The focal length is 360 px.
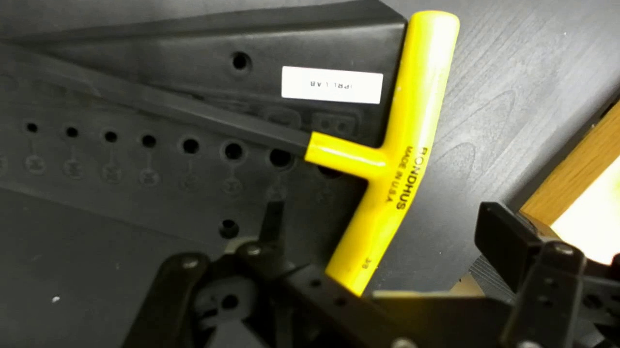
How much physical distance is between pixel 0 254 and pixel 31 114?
0.091m

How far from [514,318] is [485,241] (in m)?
0.082

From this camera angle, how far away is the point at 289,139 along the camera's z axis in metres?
0.141

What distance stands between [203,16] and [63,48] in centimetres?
5.9

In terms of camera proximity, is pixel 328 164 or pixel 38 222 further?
pixel 38 222

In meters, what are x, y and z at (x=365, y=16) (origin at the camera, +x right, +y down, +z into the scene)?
(0.022, -0.066, 0.148)

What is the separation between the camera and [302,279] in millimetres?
93

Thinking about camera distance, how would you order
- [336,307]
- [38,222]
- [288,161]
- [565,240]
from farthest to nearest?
1. [565,240]
2. [38,222]
3. [288,161]
4. [336,307]

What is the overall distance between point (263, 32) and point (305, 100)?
0.102 ft

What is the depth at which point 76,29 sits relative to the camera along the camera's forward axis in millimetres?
158

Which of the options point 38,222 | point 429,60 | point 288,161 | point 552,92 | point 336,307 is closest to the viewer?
point 336,307

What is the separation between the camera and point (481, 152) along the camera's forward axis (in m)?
0.229

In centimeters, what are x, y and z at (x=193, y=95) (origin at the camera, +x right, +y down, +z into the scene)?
(-4.9, -3.2, 14.5)

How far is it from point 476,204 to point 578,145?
3.28 inches

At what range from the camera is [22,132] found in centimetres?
14.7

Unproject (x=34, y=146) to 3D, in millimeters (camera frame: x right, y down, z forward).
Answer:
(-116, -12, 149)

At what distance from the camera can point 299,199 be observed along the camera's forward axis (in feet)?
0.528

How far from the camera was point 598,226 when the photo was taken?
0.256 metres

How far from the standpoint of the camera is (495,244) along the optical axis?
0.144 meters

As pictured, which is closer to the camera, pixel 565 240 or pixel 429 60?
pixel 429 60

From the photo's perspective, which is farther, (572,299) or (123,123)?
(123,123)

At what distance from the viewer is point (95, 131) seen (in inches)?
5.82
